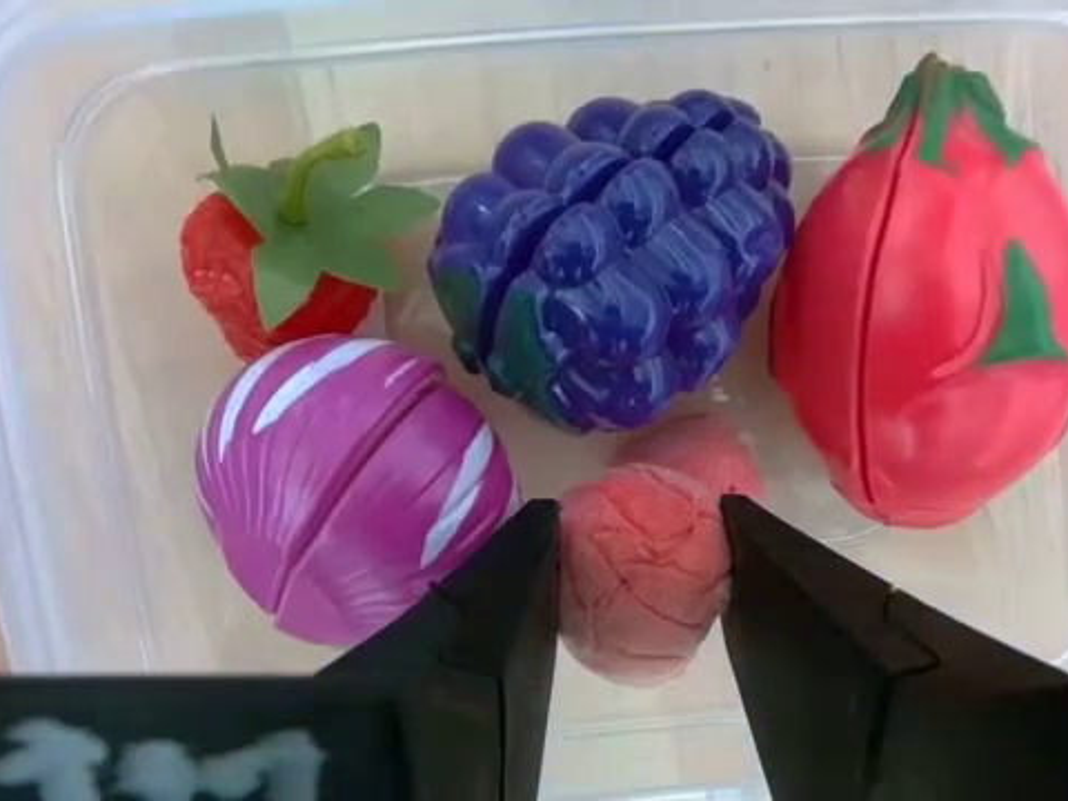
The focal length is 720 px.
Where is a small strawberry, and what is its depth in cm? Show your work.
Pixel: (288, 265)
Edges: (181, 238), (383, 244)
Apparent size = sqrt((383 - 181)**2 + (244 - 238)**2) = 202 px
Real size ~ 3.2 cm
Depth = focal length * real size / apparent size = 720 * 3.2 / 202 = 11.4 cm
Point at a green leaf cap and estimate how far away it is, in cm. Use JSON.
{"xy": [323, 219], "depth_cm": 10.7}
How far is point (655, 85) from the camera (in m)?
0.138
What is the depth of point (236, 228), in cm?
10.9
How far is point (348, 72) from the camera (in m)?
0.135
